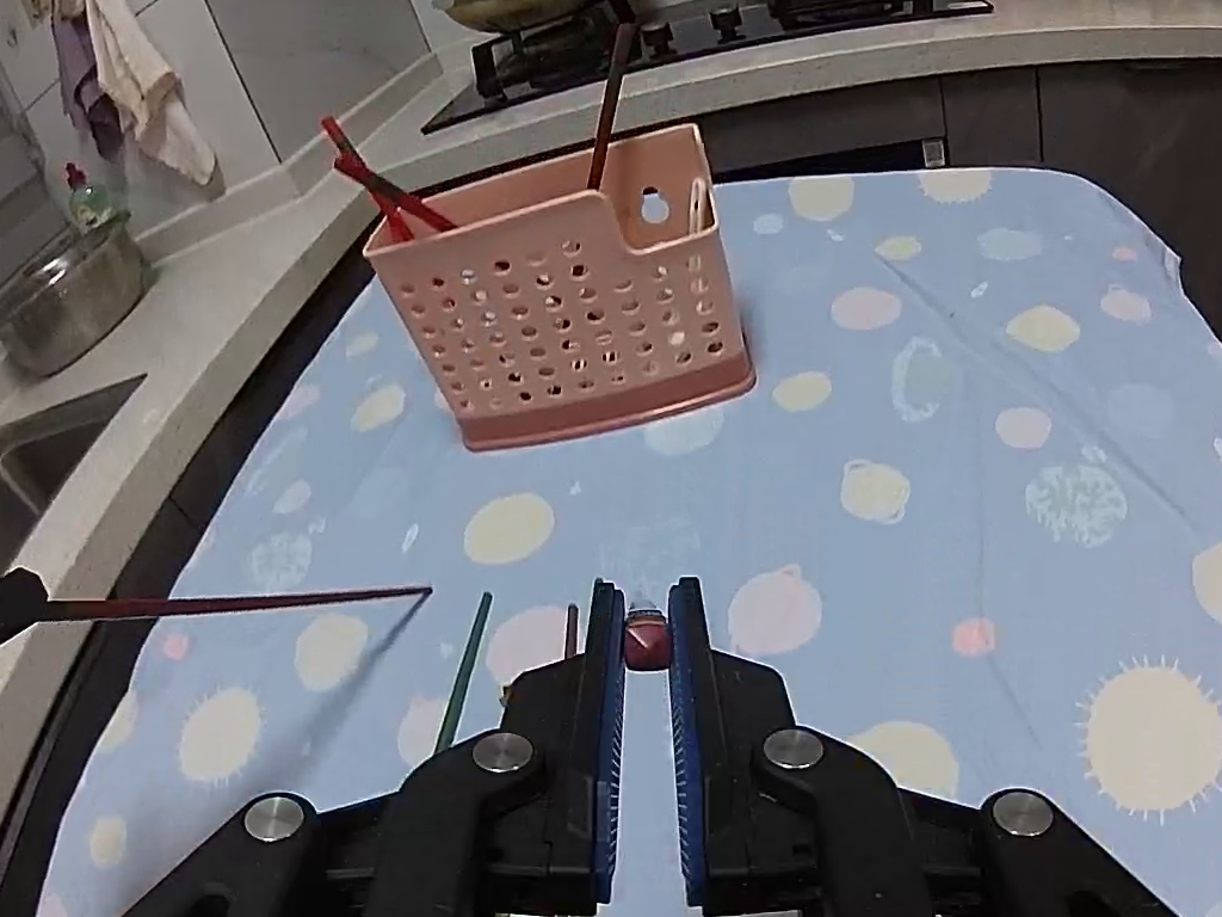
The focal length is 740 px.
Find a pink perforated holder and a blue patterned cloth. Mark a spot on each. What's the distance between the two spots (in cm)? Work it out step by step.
Pink perforated holder: at (568, 315), depth ≈ 38.9 cm
Blue patterned cloth: at (1012, 525), depth ≈ 30.6 cm
Difference across the image ≈ 23.2 cm
Depth difference = 38.9 - 30.6 = 8.3 cm
Total distance = √(difference across the image² + depth difference²) = √(23.2² + 8.3²) = 24.6 cm
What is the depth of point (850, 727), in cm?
26.2
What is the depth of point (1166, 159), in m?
0.72
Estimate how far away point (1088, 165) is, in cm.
74.9
